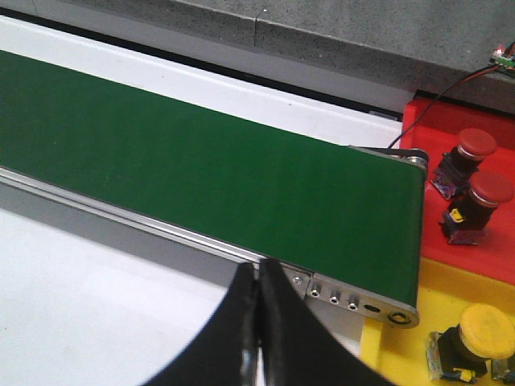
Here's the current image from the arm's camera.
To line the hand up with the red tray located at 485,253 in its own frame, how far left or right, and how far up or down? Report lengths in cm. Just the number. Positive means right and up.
(22.6, -13.5)
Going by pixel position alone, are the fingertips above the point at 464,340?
yes
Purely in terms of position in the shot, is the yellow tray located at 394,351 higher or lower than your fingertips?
lower
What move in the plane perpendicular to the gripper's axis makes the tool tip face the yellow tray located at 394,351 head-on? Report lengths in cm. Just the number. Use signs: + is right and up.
(11.1, -17.5)
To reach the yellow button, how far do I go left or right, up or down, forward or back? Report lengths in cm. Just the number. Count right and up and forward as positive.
(15.1, -11.5, 11.8)
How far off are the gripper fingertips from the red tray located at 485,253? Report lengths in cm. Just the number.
36.7
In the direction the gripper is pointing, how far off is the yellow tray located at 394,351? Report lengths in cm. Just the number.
16.3
